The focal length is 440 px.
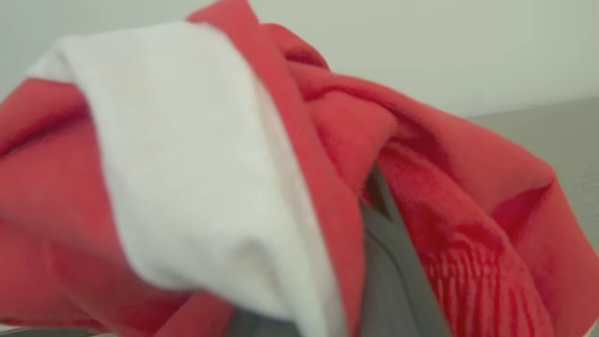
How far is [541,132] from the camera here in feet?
1.287

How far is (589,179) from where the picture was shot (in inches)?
13.02

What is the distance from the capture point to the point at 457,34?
496 mm

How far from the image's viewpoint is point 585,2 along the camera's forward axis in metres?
0.489

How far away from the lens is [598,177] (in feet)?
1.092

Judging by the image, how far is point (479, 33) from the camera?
1.633ft

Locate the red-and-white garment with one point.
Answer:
(455, 240)

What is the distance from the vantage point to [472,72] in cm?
52.6
